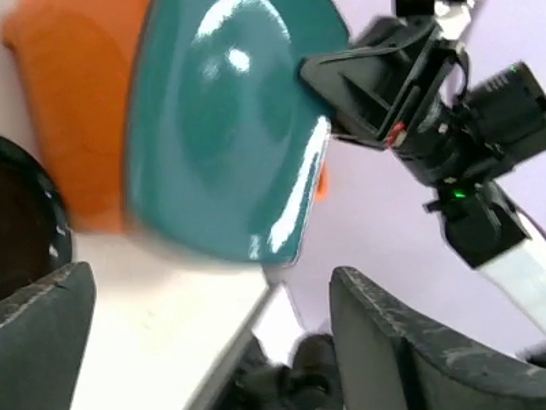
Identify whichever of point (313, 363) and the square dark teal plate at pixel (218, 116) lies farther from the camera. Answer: Point (313, 363).
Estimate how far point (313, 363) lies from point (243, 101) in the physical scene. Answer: 40.0 cm.
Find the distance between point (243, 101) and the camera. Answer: 29.1 cm.
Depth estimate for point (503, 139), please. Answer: 43.5 cm.
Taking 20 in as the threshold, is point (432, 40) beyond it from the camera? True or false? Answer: False.
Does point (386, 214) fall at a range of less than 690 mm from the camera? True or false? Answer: False.
